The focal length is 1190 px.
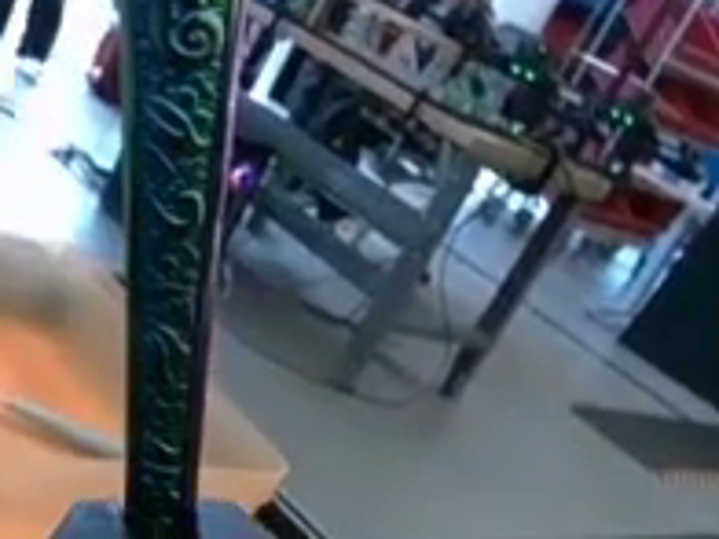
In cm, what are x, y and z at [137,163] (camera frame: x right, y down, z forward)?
(-1.7, -0.8, 8.9)

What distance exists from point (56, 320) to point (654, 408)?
4677 mm

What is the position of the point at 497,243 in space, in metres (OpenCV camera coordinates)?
(0.453, -0.084, 4.487)

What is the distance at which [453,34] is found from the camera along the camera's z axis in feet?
12.79

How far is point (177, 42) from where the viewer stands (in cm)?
8.6

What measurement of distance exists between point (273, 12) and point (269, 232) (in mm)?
769

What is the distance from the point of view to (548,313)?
17.939 ft

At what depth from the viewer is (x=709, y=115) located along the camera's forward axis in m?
5.03

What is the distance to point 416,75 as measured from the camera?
12.358ft

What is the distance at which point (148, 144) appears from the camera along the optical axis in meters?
0.09

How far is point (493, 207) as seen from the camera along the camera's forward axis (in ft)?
14.87

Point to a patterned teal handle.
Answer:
(170, 115)

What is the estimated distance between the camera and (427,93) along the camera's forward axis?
368.1 cm
